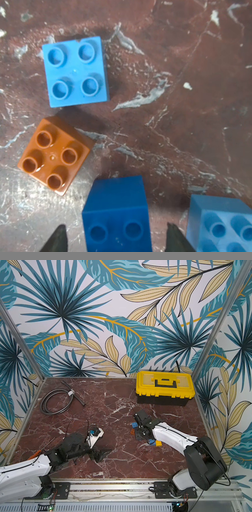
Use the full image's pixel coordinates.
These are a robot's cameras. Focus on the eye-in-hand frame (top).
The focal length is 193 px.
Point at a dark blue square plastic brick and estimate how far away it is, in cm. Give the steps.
Position in the image: (114, 202)
Endpoints: (84, 230), (148, 223)
Span in pixels = √((148 - 84)² + (230 - 223)²) = 64 px
Actual span ≈ 3.1 cm
Distance = focal length · actual span / span in pixels = 193 · 3.1 / 64 = 9.3 cm
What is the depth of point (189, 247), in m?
0.08
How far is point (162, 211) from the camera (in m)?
0.13
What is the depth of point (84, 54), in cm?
10.3
